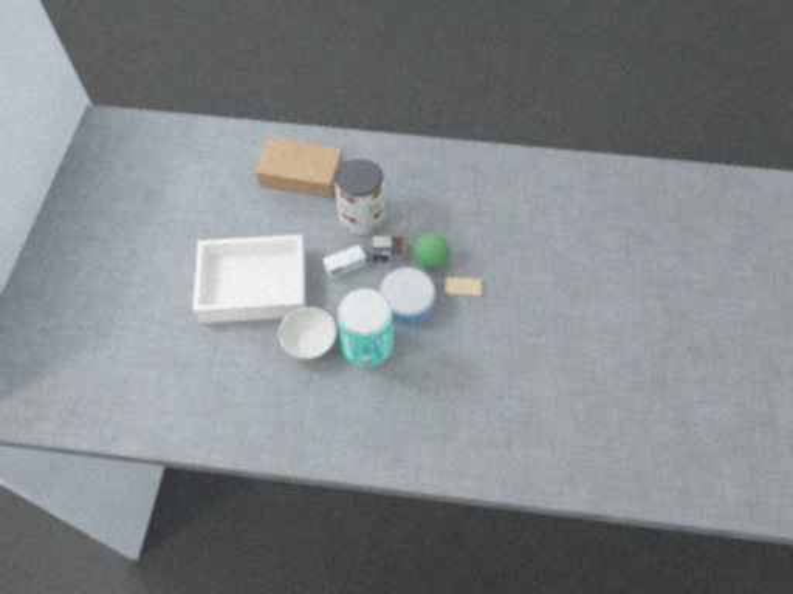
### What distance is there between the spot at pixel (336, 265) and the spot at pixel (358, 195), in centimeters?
About 12 cm.

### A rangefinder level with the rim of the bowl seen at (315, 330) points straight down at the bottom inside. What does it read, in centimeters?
About 3 cm.

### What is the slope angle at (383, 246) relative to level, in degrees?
About 2°.

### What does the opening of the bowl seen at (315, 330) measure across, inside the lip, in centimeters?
About 8 cm.

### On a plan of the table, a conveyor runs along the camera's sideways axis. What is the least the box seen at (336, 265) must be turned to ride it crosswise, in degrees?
About 64°.

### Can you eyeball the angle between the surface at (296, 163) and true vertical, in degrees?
About 90°.

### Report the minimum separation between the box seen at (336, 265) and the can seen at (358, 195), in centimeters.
About 3 cm.

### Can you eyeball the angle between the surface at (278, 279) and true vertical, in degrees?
About 90°.

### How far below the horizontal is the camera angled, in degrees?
About 60°.

